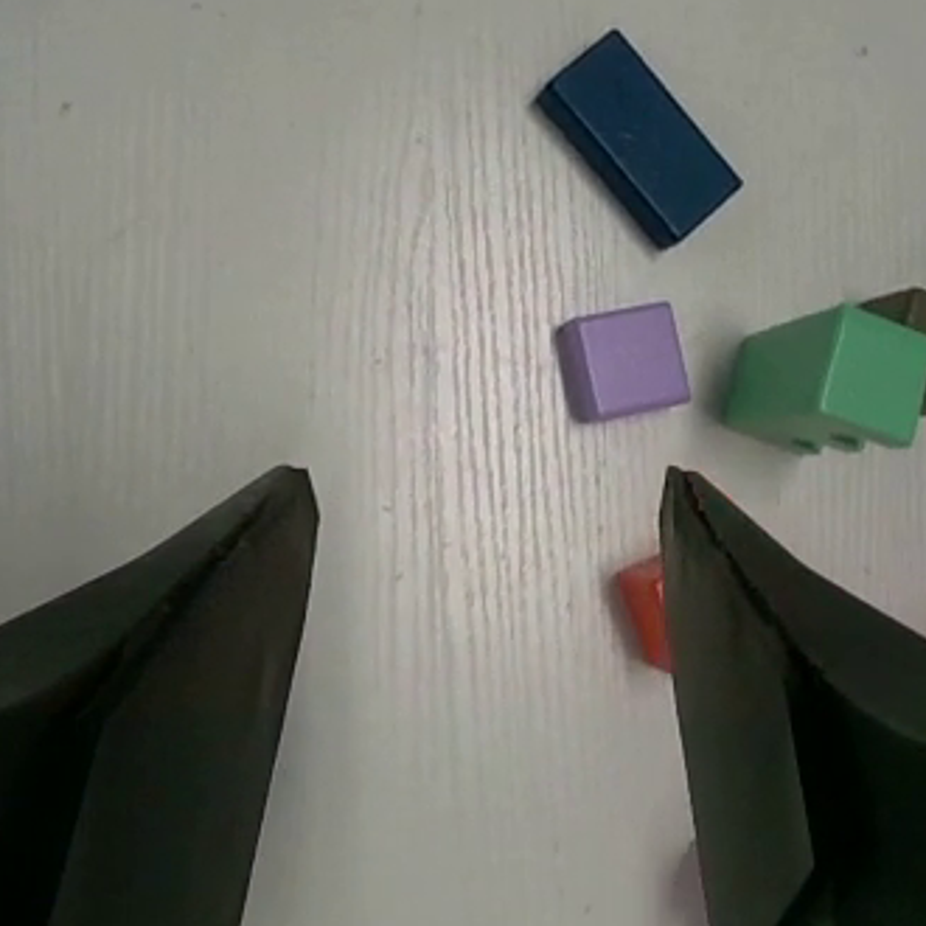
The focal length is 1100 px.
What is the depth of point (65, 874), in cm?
7.3
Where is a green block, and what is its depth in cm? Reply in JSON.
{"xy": [826, 380], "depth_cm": 27.7}
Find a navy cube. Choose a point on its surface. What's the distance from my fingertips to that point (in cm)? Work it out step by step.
Where the fingertips would meet: at (484, 498), depth ≈ 14.9 cm
Navy cube: at (607, 99), depth ≈ 31.9 cm
Forward = object depth − fingertip depth = 31.9 − 14.9 = 17.0 cm
Right of the fingertips ≈ 2.8 cm
Down from the fingertips ≈ -9.7 cm
Total distance = √(forward² + right² + down²) = √(17.0² + 2.8² + (-9.7)²) = 19.8 cm
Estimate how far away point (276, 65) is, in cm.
31.0
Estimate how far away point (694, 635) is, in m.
0.122
